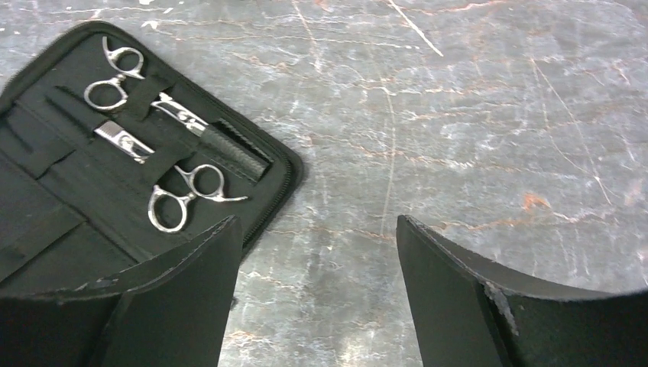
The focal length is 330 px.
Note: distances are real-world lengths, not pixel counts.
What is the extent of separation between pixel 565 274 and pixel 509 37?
0.628 ft

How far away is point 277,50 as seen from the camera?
0.27 meters

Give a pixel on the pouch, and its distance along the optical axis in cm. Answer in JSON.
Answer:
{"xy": [46, 222], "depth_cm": 21.9}

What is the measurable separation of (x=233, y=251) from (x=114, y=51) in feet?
0.72

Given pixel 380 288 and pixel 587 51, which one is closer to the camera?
pixel 380 288

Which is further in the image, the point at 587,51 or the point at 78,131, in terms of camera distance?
the point at 587,51

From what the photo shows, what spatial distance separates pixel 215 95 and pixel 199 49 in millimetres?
45

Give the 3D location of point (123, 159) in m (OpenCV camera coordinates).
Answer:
(-0.143, -0.018, 0.235)

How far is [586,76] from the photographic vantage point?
265mm

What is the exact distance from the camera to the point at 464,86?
262 millimetres

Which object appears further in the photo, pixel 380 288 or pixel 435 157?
pixel 435 157

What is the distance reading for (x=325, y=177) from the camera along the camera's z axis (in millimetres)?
242

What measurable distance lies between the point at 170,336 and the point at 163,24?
276 millimetres

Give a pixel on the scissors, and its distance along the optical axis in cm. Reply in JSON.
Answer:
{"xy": [183, 200], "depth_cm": 22.3}

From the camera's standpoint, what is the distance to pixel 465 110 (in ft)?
0.84

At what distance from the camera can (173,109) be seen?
242 mm

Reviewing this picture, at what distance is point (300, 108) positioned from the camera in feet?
0.84

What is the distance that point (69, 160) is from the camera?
235mm

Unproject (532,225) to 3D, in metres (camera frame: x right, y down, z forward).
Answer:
(0.150, 0.029, 0.234)
